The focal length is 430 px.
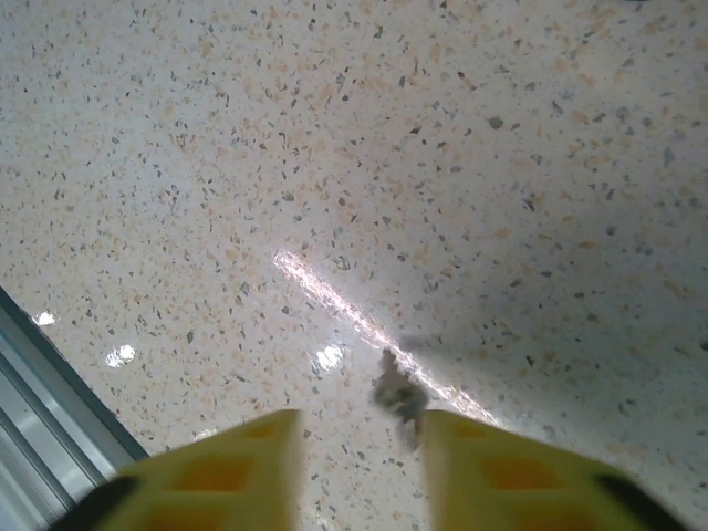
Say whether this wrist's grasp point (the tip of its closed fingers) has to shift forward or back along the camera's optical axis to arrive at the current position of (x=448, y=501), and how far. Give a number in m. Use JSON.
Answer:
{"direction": "back", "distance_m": 0.027}

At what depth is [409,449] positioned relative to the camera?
0.139 m

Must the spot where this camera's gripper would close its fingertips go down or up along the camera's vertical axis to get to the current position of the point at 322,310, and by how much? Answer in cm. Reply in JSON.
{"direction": "up", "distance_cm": 2.1}

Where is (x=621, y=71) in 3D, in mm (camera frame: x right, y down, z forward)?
(66, -49, 106)

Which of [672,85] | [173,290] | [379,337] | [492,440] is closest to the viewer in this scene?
[492,440]

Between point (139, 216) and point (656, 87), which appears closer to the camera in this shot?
point (656, 87)

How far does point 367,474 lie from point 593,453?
2.77 inches

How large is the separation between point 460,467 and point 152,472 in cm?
4.8

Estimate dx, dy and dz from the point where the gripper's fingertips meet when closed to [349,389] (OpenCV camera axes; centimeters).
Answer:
(-0.4, 0.6, 5.4)

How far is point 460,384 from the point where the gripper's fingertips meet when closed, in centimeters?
4.8

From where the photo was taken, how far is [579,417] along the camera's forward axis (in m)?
0.118

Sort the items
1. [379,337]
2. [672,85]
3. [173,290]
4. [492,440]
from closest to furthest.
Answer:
1. [492,440]
2. [672,85]
3. [379,337]
4. [173,290]

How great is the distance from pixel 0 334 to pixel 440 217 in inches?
9.69

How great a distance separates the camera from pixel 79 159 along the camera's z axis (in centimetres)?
19.3

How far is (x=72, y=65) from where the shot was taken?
0.190 metres

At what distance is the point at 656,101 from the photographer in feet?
0.341

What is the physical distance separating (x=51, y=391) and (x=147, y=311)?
0.284 ft

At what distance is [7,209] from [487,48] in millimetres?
240

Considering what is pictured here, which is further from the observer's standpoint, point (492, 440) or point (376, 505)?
point (376, 505)

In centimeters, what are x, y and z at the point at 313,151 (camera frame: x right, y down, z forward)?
(-1.4, -4.0, 14.4)

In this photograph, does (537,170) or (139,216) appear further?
(139,216)

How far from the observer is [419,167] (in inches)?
5.10

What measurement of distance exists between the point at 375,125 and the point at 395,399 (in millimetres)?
87

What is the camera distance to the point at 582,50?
10.9cm

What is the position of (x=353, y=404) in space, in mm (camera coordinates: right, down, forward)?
(-1, 45, 146)

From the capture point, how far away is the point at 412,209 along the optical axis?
0.132 m

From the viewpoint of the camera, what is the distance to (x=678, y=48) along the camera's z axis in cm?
10.1
